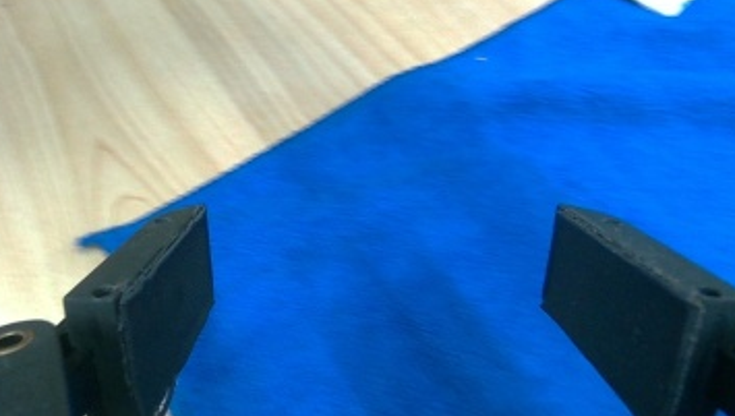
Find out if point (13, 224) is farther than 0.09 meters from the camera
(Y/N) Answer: Y.
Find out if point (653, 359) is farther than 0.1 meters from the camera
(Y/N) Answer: N.
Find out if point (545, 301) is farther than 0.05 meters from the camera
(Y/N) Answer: Y.
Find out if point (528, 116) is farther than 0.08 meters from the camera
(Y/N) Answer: Y.
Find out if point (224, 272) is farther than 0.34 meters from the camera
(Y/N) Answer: N.
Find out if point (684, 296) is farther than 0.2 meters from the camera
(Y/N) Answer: N.
